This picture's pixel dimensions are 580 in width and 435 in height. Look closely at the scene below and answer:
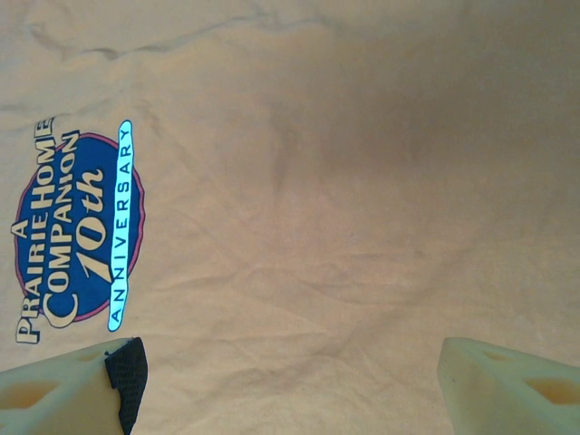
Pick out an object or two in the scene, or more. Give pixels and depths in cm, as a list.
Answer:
- logo (78, 236): 30.0 cm

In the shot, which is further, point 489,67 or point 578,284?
point 489,67

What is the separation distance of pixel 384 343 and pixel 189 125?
0.663 ft

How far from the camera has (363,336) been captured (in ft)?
0.656

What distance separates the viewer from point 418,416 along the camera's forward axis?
18.4cm

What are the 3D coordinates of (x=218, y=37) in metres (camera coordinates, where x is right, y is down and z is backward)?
(-0.054, -0.139, -0.268)

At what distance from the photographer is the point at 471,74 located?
0.640 ft

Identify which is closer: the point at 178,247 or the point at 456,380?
the point at 456,380

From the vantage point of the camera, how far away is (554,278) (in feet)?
0.555

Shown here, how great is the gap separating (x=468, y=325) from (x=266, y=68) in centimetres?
20.4

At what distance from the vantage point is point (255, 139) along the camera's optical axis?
0.244m

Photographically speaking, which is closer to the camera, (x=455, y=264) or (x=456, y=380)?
(x=456, y=380)

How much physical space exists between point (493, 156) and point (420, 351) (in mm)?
110

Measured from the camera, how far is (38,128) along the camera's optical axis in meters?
0.341

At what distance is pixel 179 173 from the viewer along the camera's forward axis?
26.6cm

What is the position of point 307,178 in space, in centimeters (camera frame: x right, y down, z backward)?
(1.1, -2.7, -22.5)

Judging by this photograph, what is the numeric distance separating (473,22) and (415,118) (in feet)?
0.202

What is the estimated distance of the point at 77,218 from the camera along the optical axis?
0.303 metres
